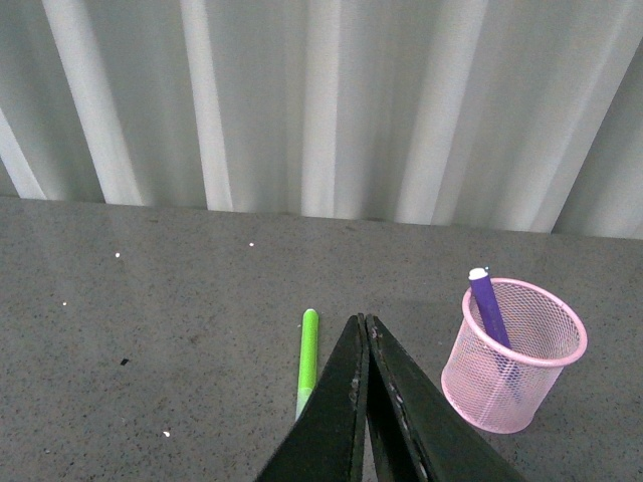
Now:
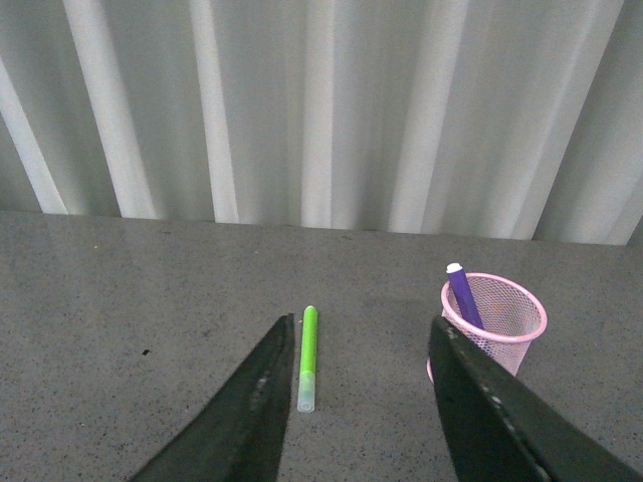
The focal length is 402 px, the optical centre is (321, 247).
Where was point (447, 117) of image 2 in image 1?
[466, 97]
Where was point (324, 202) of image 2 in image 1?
[326, 189]
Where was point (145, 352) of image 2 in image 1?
[123, 362]
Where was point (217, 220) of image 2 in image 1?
[209, 207]
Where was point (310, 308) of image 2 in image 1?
[311, 311]
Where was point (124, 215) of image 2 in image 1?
[107, 201]
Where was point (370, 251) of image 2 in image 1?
[376, 244]
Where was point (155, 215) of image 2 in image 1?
[141, 201]
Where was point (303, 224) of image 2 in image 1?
[304, 213]
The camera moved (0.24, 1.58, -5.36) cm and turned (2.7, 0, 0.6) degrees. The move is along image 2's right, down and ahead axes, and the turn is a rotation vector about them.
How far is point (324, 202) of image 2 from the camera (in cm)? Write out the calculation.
Same point in image 1: (326, 189)
Lens distortion: small
Without the rotation = (326, 189) rotated by (-2.7, 0, -0.6) degrees = (325, 208)
Shift in y = 208 - 202 = 6 px, too small to triangulate
Depth ≈ 63.4 cm
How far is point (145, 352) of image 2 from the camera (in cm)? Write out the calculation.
Same point in image 1: (123, 362)
Lens distortion: small
Without the rotation = (123, 362) rotated by (-2.7, 0, -0.6) degrees = (121, 385)
Shift in y = 385 - 352 = 33 px
Pixels from centre = 385 - 247 = 138 px
Depth = (focal length · move down - pixels from centre · move ahead) / shift = (402 · 1.58 - 138 · (-5.36)) / 33 = (635.16 - (-739.68)) / 33 = 1374.84 / 33 = 41.7 cm
